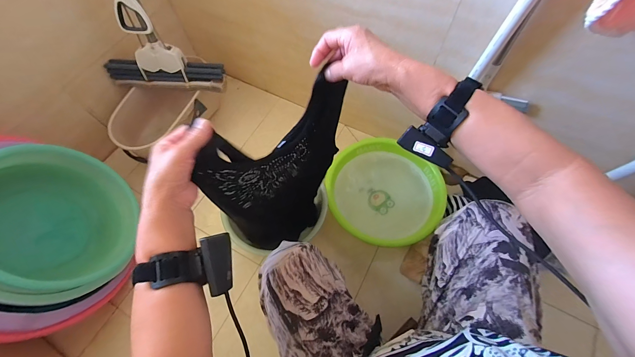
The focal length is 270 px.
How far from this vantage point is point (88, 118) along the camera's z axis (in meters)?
0.883

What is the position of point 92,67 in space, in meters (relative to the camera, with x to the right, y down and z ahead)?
(-0.701, -0.345, 0.854)

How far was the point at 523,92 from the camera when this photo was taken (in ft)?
2.067

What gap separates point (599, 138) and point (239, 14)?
1.026 m

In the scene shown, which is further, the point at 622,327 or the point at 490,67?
the point at 490,67

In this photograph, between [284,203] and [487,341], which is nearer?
[487,341]

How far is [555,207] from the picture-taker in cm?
26.6

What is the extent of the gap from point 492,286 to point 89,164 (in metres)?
0.998

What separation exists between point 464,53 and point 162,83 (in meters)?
0.888

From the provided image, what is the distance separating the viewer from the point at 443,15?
1.893ft

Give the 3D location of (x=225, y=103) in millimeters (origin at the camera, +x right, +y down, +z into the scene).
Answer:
(-374, -308, 1118)

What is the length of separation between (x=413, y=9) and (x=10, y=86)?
1.027 meters

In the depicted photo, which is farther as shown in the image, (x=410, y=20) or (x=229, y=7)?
(x=229, y=7)

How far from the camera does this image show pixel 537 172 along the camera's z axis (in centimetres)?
28.6

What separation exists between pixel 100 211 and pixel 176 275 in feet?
2.211

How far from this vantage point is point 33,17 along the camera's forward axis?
0.719m

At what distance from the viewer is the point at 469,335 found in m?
0.341

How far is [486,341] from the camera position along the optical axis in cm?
31.7

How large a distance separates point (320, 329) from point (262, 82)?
0.927m

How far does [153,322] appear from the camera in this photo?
275mm

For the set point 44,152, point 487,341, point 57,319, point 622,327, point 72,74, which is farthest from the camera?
point 72,74

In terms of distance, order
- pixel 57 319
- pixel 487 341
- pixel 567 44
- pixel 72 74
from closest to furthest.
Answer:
pixel 487 341
pixel 567 44
pixel 57 319
pixel 72 74

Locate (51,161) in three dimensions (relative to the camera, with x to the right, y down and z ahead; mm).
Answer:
(-663, -43, 683)
